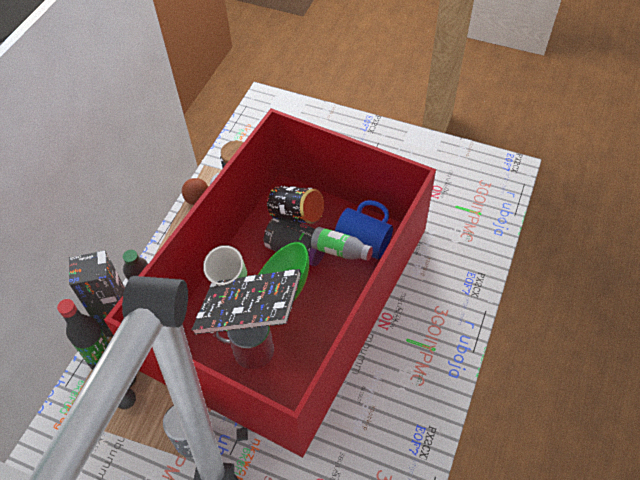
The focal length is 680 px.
the bottle at (83, 333) observed depth: 1.3 meters
the mug at (367, 228) depth from viewpoint: 1.5 meters
measured depth of the spot at (284, 337): 1.4 meters
